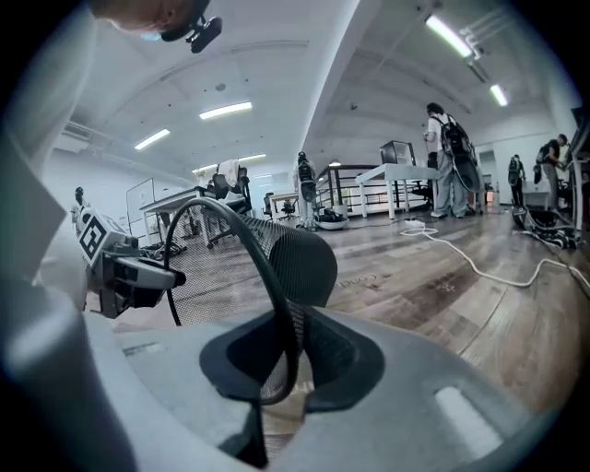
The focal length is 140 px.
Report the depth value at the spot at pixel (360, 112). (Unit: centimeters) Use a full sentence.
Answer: The spot at pixel (360, 112) is at a depth of 354 cm.
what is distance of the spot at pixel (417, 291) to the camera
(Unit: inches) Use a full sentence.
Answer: In this image, the depth of the spot at pixel (417, 291) is roughly 11 in.
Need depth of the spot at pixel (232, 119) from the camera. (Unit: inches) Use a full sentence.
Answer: The camera sees the spot at pixel (232, 119) at a depth of 139 in.
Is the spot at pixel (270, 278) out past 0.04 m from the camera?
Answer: yes
